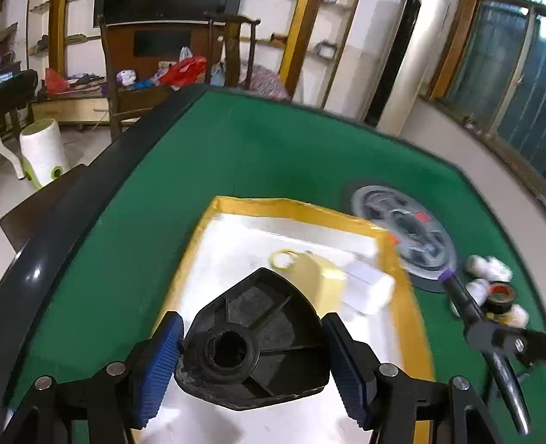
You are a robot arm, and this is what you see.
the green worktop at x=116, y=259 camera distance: 0.20 m
